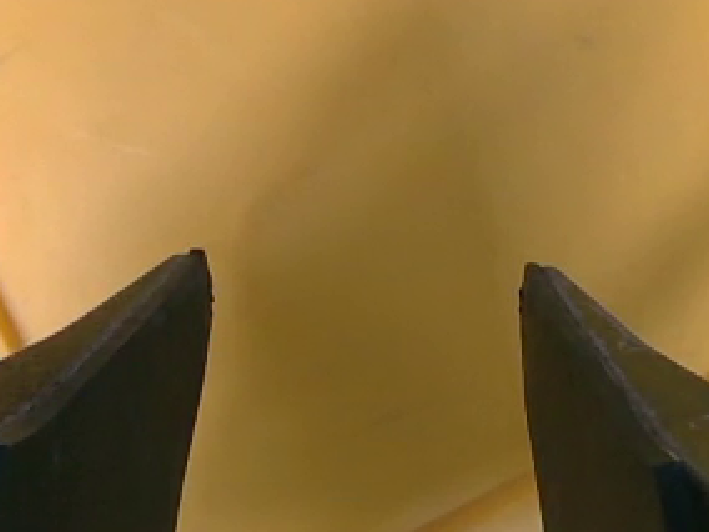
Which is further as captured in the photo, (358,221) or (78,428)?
(358,221)

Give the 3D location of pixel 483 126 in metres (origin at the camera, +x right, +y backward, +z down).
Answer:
(0.023, -0.172, -0.025)

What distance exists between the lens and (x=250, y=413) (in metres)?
0.175

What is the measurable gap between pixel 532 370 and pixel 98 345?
0.210 feet

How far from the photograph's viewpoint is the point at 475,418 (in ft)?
0.580

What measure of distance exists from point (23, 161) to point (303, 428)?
0.219ft

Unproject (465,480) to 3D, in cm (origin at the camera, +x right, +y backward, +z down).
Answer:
(2.0, -17.8, 3.8)

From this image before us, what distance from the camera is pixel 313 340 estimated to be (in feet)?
0.572

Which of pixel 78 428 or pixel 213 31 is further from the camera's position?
pixel 213 31

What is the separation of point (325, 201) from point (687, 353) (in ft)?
0.235

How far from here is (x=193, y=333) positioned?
140mm

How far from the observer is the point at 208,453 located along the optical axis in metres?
0.175

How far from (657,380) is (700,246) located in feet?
0.284

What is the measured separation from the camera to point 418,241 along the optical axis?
0.174 metres

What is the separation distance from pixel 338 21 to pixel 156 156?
0.039 m

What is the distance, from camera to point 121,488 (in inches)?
4.32

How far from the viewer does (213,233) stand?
0.562ft

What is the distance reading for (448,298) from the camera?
0.175 metres

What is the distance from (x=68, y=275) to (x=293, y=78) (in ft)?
0.168

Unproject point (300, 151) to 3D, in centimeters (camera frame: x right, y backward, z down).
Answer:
(-0.9, -17.1, -2.0)
